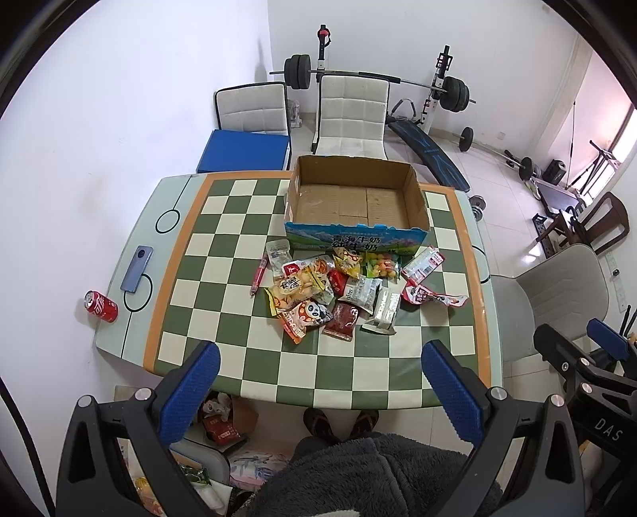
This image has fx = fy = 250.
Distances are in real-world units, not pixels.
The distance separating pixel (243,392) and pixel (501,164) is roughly 301.5 centimetres.
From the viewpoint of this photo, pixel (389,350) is 48.8 centimetres away.
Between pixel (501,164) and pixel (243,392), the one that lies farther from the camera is pixel (501,164).
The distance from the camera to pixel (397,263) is 56.0 centimetres.
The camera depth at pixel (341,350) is 49.0 centimetres.
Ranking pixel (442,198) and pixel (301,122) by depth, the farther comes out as pixel (301,122).
